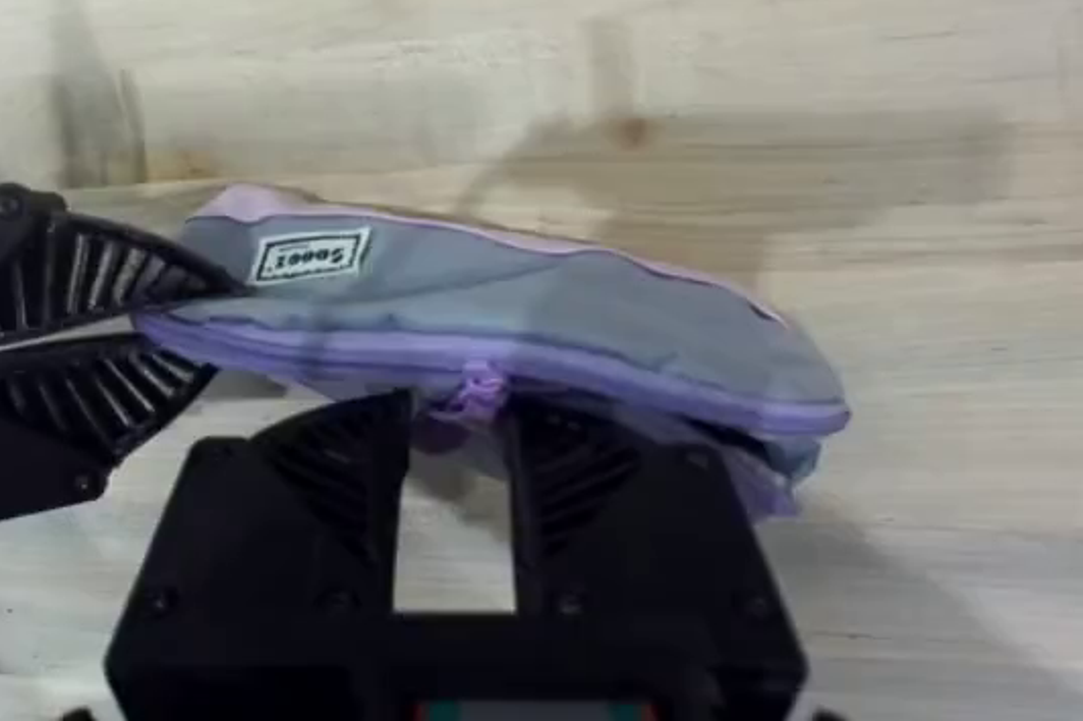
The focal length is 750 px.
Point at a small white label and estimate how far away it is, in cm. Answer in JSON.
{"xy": [300, 255], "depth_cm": 23.4}
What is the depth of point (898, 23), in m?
0.244
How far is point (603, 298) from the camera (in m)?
0.215
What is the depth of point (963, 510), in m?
0.264
